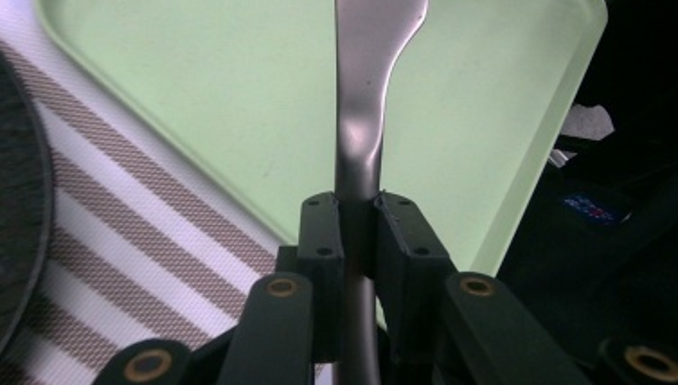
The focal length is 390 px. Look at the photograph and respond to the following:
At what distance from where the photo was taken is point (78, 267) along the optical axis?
0.151 m

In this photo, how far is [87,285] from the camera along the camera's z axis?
151mm

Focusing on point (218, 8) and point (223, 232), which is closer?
point (223, 232)

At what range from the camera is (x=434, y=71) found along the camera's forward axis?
269mm

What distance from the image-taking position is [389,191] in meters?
0.224

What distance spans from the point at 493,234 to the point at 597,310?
0.093 metres

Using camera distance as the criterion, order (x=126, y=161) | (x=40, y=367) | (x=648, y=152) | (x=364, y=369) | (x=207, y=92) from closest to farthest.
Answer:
(x=364, y=369)
(x=40, y=367)
(x=126, y=161)
(x=207, y=92)
(x=648, y=152)

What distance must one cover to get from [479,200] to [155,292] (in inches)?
7.63

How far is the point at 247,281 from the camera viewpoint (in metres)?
0.178

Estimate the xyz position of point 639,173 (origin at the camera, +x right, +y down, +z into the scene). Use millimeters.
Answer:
(328, -21, 438)

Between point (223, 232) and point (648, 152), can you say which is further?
point (648, 152)

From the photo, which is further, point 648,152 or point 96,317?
point 648,152

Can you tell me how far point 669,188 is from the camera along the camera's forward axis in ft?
0.978

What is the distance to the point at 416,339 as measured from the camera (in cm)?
6.8

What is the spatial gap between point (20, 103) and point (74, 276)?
6.9 centimetres

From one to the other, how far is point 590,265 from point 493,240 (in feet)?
0.272

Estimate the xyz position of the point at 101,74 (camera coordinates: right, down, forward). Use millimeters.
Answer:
(-109, -54, 173)

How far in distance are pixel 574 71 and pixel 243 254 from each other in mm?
311

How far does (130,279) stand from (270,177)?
7.8 centimetres

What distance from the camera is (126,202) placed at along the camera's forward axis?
0.541 ft

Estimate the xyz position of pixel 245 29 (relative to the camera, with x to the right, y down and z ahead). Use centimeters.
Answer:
(-5.2, -9.0, 21.3)

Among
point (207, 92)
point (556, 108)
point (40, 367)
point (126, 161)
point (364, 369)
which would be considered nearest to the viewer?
point (364, 369)

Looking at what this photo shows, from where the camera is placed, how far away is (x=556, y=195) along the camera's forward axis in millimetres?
312
